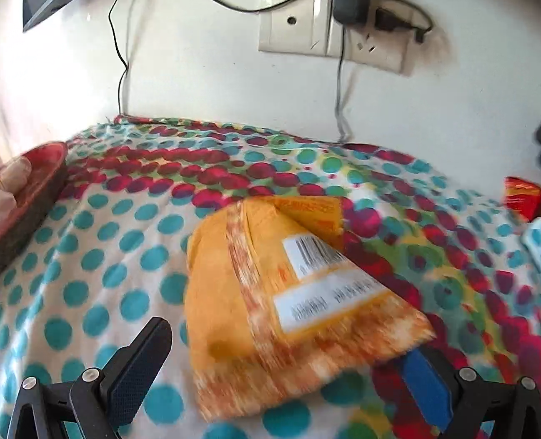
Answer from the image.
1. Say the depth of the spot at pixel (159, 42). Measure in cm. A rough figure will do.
30 centimeters
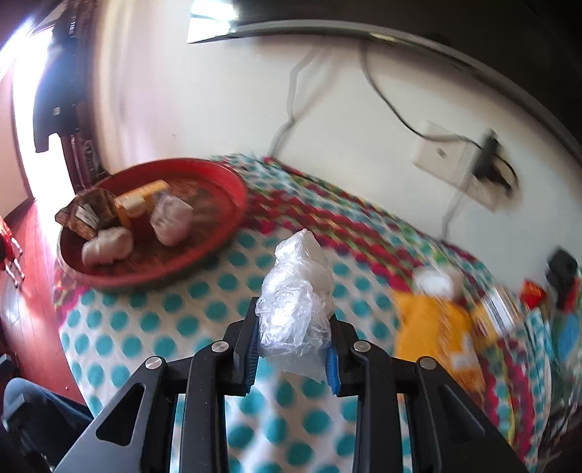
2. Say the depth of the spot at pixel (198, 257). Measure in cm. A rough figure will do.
22 centimeters
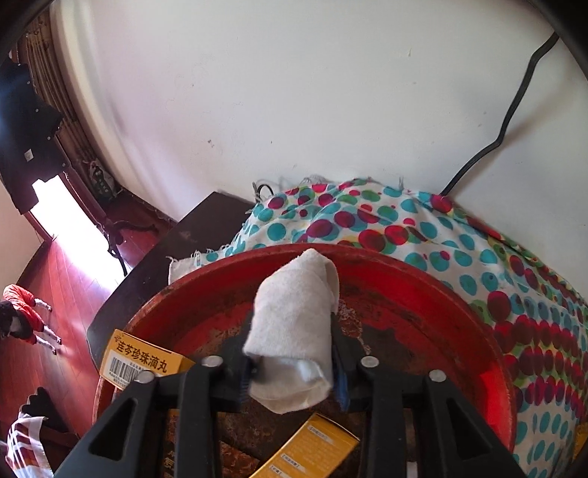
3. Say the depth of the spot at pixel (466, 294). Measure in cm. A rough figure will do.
17 centimeters
